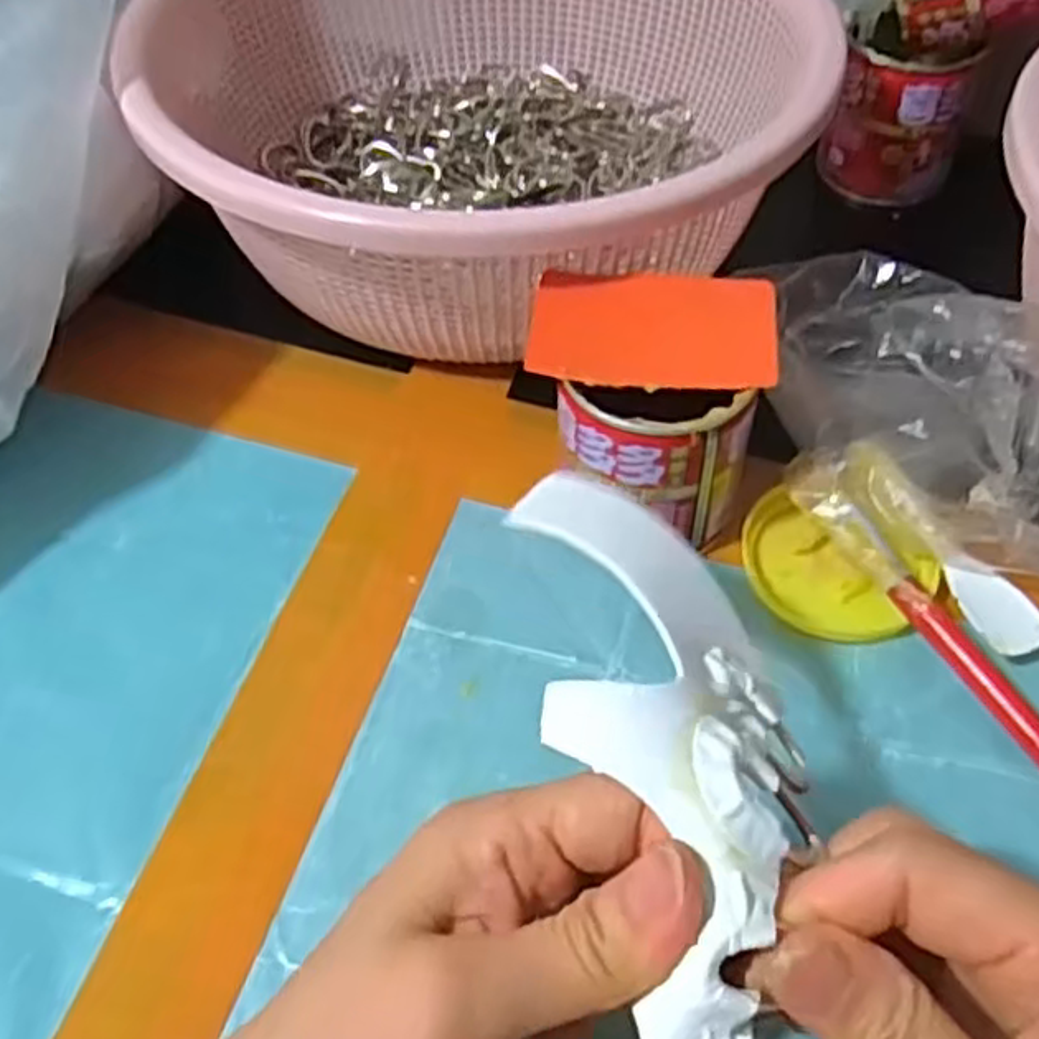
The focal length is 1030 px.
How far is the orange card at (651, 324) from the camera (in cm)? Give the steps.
Edges: (528, 328), (778, 335)
Physical size ≈ 8.2 cm
Apparent size = √((778 − 528)² + (335 − 328)²) = 250 px
Distance from the camera = focal length × physical size ÷ apparent size = 1030 × 8.2 ÷ 250 = 33.8 cm
